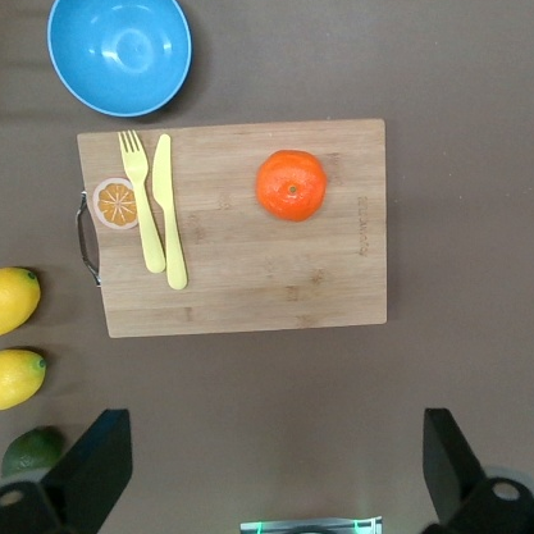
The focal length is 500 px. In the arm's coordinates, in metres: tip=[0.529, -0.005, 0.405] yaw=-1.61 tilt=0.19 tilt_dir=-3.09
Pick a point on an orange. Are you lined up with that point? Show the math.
Orange: pixel (290, 182)
Where the gripper would land: (293, 201)
Offset right in the picture: about -0.003 m
Offset up in the picture: about 0.020 m
Picture right, in the arm's axes = (cos(yaw), sin(yaw)) = (cos(-1.61), sin(-1.61)) = (-0.039, -0.999)
Picture up, in the arm's axes = (-sin(yaw), cos(yaw)) = (0.999, -0.039)
Move = offset right * picture right + offset up * picture up = -0.003 * (-0.039, -0.999) + 0.020 * (0.999, -0.039) = (0.020, 0.002) m
Target = tip + move = (0.529, -0.005) + (0.020, 0.002) = (0.549, -0.003) m
Length of the move = sqrt(0.020^2 + 0.002^2) = 0.02010 m
Lined up (within 0.02 m)? 0.02010 >= 0.02, so no
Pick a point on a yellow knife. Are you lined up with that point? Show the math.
Yellow knife: pixel (161, 163)
Where the gripper would land: (293, 201)
Offset right in the picture: about -0.140 m
Offset up in the picture: about 0.034 m
Picture right, in the arm's axes = (cos(yaw), sin(yaw)) = (cos(-1.61), sin(-1.61)) = (-0.039, -0.999)
Picture up, in the arm's axes = (-sin(yaw), cos(yaw)) = (0.999, -0.039)
Move = offset right * picture right + offset up * picture up = -0.140 * (-0.039, -0.999) + 0.034 * (0.999, -0.039) = (0.039, 0.139) m
Target = tip + move = (0.529, -0.005) + (0.039, 0.139) = (0.568, 0.134) m
Length of the move = sqrt(0.039^2 + 0.139^2) = 0.144 m
Lined up (within 0.02 m)? 0.144 >= 0.02, so no
